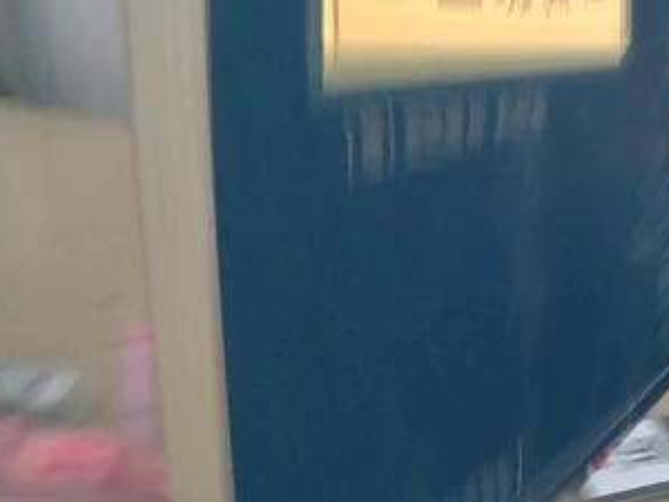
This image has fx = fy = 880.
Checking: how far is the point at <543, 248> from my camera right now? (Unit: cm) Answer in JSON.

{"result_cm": 14.9}

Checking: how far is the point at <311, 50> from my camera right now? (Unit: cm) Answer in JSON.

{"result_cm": 10.0}

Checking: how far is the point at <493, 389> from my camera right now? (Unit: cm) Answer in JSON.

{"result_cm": 14.2}

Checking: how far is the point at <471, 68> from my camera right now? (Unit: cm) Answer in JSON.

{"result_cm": 12.5}

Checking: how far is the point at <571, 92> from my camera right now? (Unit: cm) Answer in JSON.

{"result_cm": 15.0}

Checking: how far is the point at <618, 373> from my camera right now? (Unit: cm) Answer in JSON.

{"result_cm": 18.2}

